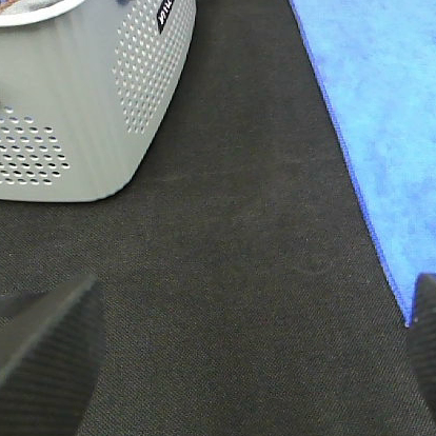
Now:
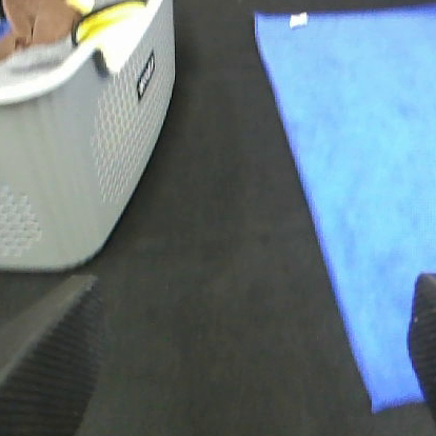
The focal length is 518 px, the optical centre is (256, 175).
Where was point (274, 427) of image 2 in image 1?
[306, 347]
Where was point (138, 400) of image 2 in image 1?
[172, 323]
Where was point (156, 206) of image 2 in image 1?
[182, 141]
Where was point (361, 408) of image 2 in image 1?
[395, 328]
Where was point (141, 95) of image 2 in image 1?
[162, 26]
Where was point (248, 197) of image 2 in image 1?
[274, 130]
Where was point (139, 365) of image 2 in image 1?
[171, 291]
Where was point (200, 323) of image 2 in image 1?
[230, 251]
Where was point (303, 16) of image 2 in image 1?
out of view
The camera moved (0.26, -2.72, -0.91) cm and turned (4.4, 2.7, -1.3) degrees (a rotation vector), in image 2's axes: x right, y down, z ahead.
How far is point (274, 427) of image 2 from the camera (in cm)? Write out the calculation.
In image 1: (306, 347)
Lens distortion: small
Without the rotation = (306, 347) rotated by (-4.4, -2.7, 1.3) degrees = (278, 393)
Shift in y = 393 - 427 = -34 px
Pixels from centre = 393 - 175 = 218 px
Depth = (focal length * move down - pixels from centre * move ahead) / shift = (518 * (-2.72) - 218 * (-0.91)) / (-34) = (-1408.96 - (-198.38)) / (-34) = -1210.58 / (-34) = 35.6 cm
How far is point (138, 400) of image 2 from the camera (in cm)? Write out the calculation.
In image 1: (172, 323)
Lens distortion: small
Without the rotation = (172, 323) rotated by (-4.4, -2.7, 1.3) degrees = (140, 366)
Shift in y = 366 - 400 = -34 px
Pixels from centre = 366 - 175 = 191 px
Depth = (focal length * move down - pixels from centre * move ahead) / shift = (518 * (-2.72) - 191 * (-0.91)) / (-34) = (-1408.96 - (-173.81)) / (-34) = -1235.15 / (-34) = 36.3 cm
